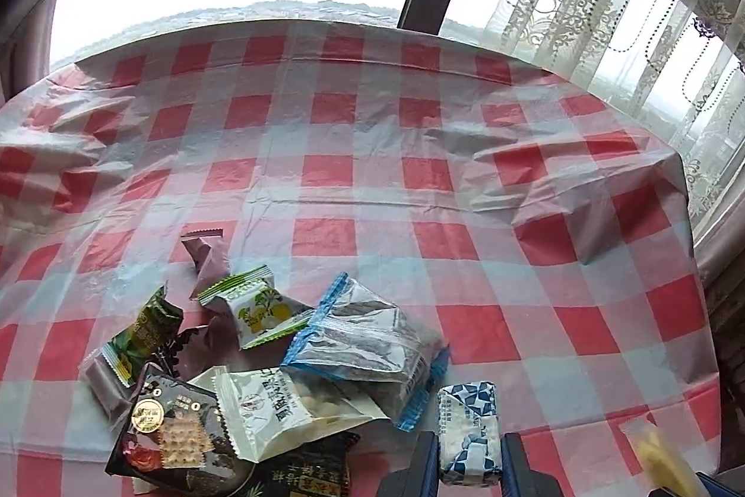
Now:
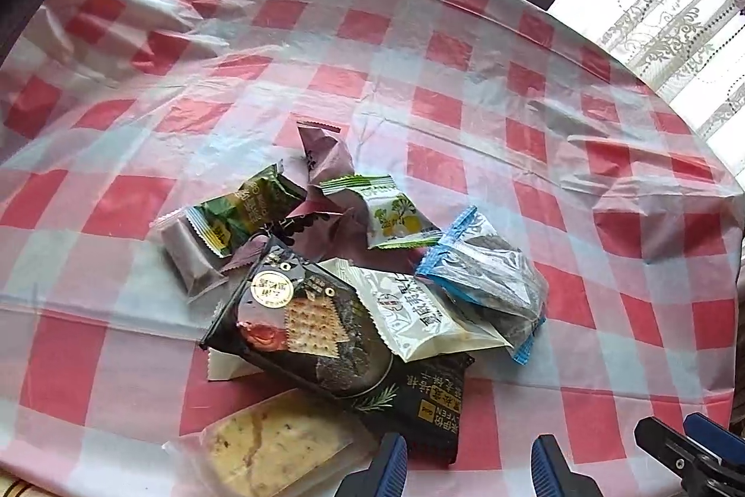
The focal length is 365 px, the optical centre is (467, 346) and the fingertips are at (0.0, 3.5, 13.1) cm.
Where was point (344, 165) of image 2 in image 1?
[219, 270]
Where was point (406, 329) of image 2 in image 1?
[262, 427]
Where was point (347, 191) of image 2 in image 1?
[217, 298]
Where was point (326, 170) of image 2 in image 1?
[203, 280]
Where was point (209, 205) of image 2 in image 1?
[116, 339]
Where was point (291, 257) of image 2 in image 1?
[161, 382]
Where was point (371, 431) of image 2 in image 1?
out of view
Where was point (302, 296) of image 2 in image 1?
[171, 416]
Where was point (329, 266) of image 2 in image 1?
[203, 378]
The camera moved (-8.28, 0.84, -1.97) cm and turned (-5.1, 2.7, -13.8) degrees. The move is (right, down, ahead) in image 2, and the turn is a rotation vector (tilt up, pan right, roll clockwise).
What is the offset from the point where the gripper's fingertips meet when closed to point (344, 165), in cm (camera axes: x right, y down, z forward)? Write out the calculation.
Same point in image 1: (219, 270)
Lens distortion: too large to triangulate
Depth by eye: about 21.7 cm
Right of the camera: about -8.3 cm
Down from the camera: about -12.3 cm
Offset = (right, down, depth) - fingertips = (-8.3, -12.3, 21.7) - (0.0, 3.5, 13.1) = (-8.3, -15.8, 8.6) cm
Is that point where the fingertips would close? no
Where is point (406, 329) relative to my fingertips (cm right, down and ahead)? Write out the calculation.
Same point in image 1: (262, 427)
Lens distortion: too large to triangulate
Depth by eye: about 17.0 cm
Right of the camera = (x - centre x) * depth / focal length = (406 - 467) * 17.0 / 365 = -2.8 cm
Down from the camera = (y - centre y) * depth / focal length = (329 - 346) * 17.0 / 365 = -0.8 cm
Offset = (right, down, depth) - fingertips = (-2.8, -0.8, 17.0) - (0.0, 3.5, 13.1) = (-2.8, -4.3, 3.9) cm
Is that point where the fingertips would close? no
